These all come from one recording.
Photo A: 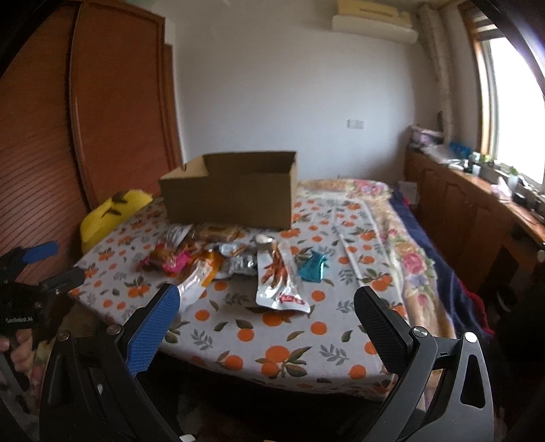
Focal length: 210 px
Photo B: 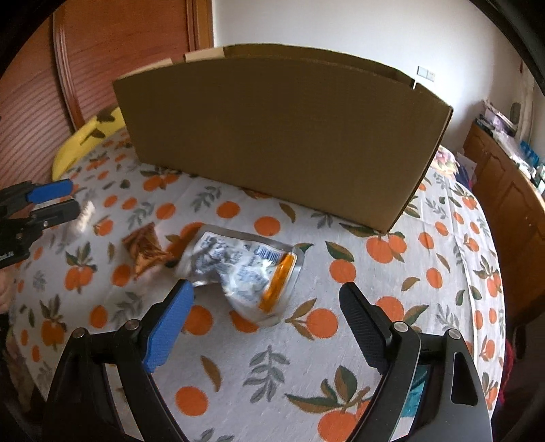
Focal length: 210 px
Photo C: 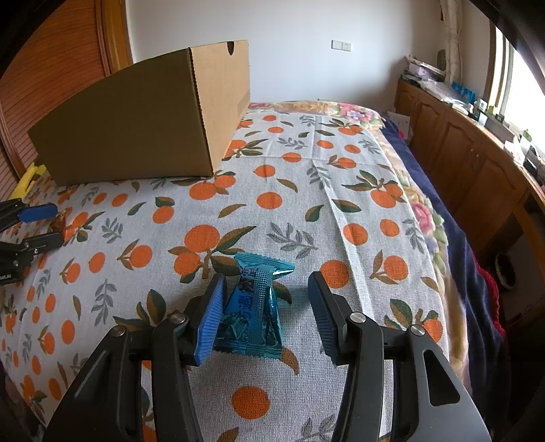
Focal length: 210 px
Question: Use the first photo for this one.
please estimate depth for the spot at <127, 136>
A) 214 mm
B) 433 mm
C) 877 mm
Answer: C

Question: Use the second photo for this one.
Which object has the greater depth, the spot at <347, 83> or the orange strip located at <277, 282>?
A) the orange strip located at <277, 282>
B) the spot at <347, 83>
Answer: A

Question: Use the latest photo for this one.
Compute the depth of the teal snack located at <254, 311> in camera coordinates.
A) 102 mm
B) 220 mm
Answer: A

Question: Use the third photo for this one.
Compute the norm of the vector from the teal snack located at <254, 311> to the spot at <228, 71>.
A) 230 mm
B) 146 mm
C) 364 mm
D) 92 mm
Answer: A

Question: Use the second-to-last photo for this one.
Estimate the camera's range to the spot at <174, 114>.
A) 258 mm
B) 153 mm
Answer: B

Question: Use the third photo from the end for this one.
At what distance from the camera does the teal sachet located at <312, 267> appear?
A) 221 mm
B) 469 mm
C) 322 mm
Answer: C

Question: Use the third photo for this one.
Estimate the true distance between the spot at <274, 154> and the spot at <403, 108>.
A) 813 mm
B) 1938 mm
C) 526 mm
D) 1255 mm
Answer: B

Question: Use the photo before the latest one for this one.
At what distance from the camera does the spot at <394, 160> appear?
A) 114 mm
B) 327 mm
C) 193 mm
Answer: A

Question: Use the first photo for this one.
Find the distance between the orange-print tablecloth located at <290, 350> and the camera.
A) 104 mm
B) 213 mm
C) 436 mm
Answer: B

